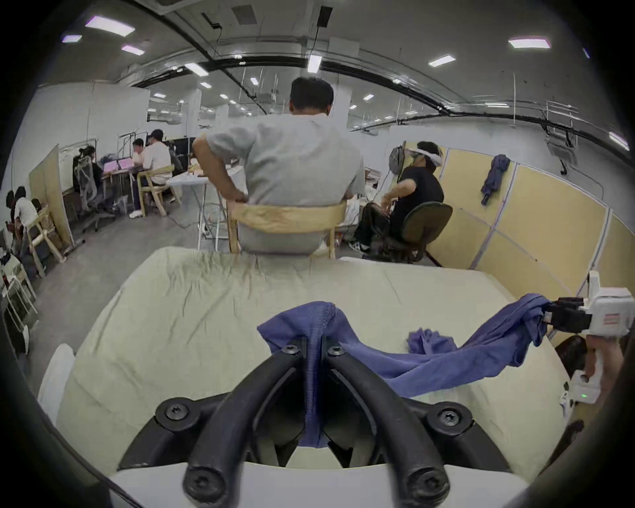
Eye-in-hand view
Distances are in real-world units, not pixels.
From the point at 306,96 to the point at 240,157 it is 372 mm.
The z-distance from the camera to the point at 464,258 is 1502 mm.
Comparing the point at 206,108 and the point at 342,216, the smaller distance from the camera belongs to the point at 342,216.
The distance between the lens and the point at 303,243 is 781 mm.
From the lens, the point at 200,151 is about 490 mm away.
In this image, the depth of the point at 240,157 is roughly 571 mm.
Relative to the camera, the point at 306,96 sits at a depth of 584 mm.
